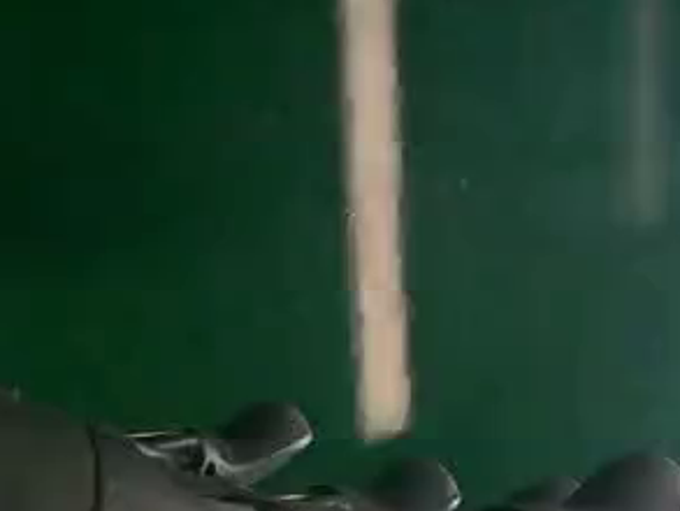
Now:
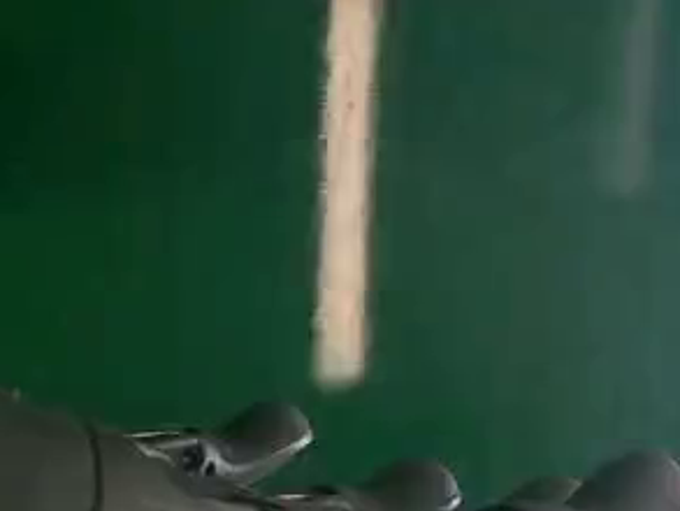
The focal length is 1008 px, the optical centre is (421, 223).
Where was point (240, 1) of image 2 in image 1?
[307, 50]
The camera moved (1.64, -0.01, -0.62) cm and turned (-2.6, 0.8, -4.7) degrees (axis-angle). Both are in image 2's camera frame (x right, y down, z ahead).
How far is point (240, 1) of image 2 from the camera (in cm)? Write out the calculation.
In image 1: (307, 50)
Lens distortion: small
Corrected for the turn = (307, 50) rotated by (2.6, -0.8, 4.7) degrees = (308, -7)
Parallax in x = 308 - 240 = 68 px
Pixels from centre = 308 - 421 = -113 px
Depth = (focal length · move right - pixels from centre · move ahead) / parallax = (1008 · 1.64 - (-113) · (-0.62)) / 68 = (1653.12 - 70.06) / 68 = 1583.06 / 68 = 23.3 cm
